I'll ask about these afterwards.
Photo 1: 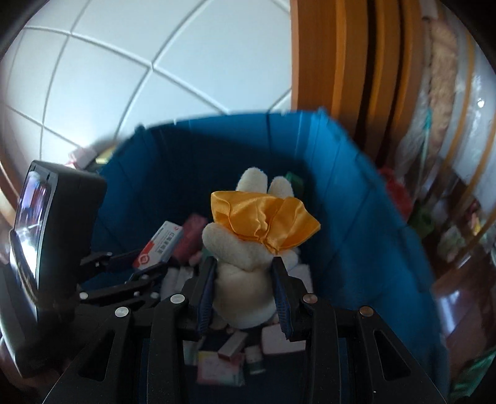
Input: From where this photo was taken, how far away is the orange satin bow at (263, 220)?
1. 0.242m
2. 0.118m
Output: 2.
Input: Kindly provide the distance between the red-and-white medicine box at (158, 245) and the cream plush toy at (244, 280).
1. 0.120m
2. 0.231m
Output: 1.
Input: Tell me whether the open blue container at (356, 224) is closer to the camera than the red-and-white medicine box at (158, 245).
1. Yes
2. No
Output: 2.
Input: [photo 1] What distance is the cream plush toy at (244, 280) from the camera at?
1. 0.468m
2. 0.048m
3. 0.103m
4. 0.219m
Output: 3.
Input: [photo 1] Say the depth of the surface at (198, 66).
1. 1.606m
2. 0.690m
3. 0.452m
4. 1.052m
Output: 3.
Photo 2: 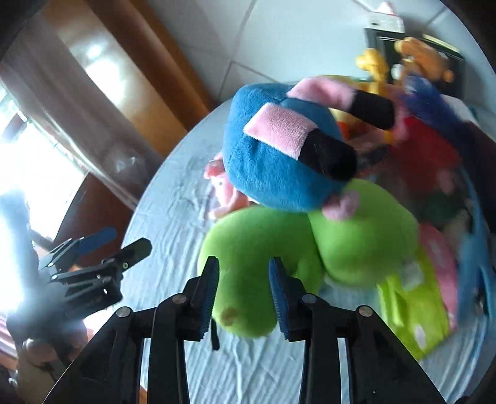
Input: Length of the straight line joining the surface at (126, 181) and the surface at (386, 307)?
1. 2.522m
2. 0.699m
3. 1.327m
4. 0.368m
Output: 3.
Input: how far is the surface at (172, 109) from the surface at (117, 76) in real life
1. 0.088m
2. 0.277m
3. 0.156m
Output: 2.
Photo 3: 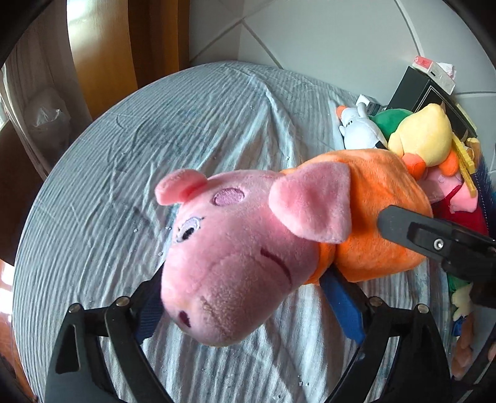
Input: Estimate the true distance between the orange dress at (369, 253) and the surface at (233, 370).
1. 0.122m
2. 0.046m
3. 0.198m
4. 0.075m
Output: 1.
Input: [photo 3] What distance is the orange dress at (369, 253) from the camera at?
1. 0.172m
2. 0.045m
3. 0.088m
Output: 3.
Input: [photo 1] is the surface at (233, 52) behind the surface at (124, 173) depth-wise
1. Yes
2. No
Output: 1.
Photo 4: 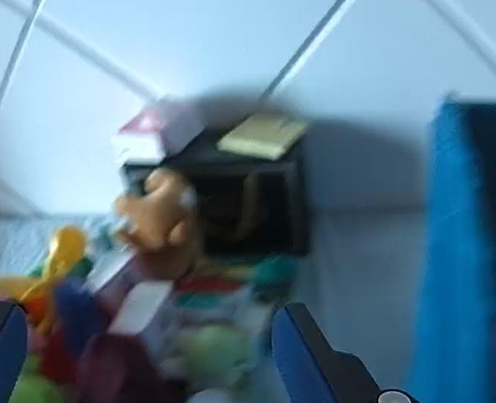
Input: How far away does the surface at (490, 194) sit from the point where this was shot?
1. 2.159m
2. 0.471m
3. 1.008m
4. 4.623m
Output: 2.
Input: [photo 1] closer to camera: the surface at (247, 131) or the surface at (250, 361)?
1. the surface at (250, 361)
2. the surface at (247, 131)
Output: 1.
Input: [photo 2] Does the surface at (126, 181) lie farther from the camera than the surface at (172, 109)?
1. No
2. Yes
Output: 2.
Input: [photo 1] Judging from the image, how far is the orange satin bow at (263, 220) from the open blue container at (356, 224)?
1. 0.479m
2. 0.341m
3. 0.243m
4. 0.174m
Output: 4.
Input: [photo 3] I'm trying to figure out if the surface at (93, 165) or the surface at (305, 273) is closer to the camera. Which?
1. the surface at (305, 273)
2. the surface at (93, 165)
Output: 1.
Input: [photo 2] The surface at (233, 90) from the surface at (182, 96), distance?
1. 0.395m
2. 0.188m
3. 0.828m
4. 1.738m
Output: 2.
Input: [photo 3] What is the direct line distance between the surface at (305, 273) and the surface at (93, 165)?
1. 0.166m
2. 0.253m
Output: 2.
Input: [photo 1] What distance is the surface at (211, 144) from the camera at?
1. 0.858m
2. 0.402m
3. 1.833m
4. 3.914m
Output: 2.
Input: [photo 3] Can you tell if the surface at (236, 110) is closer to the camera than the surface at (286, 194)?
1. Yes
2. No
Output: 2.
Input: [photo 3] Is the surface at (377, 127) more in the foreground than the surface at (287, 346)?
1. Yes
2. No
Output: 2.
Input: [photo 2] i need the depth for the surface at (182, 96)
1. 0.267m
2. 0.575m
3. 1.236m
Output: 2.
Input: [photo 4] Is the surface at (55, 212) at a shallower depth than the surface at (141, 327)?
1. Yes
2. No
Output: 2.
